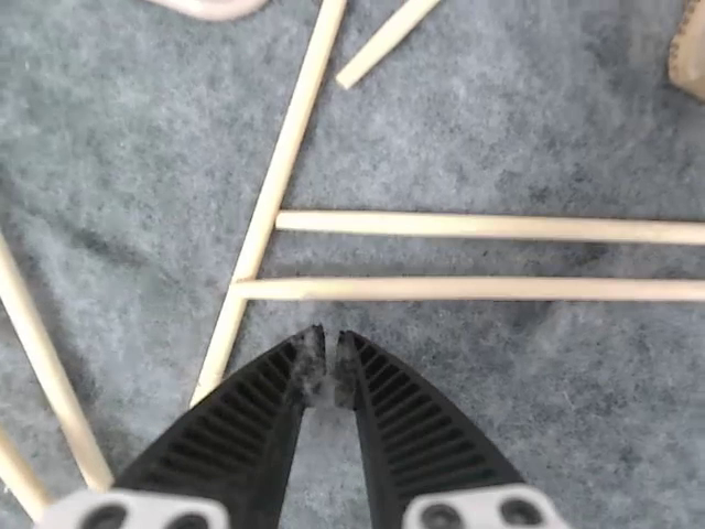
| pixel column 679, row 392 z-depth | 0.140 metres |
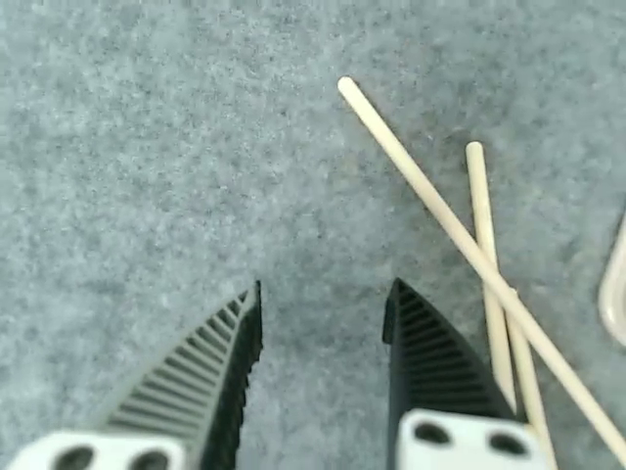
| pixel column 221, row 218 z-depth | 0.159 metres |
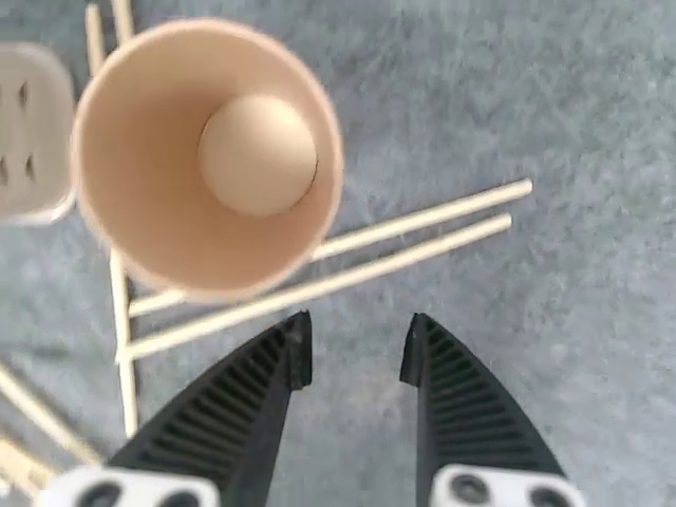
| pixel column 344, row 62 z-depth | 0.212 metres |
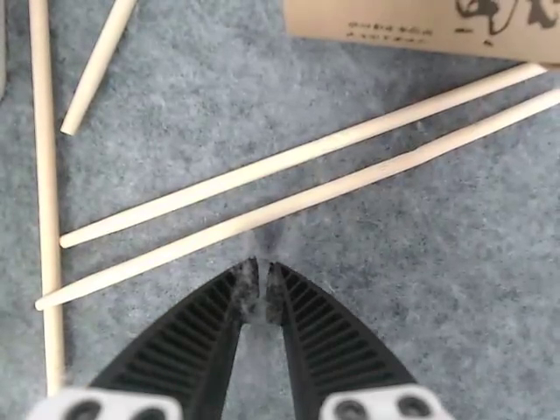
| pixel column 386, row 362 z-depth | 0.089 metres |
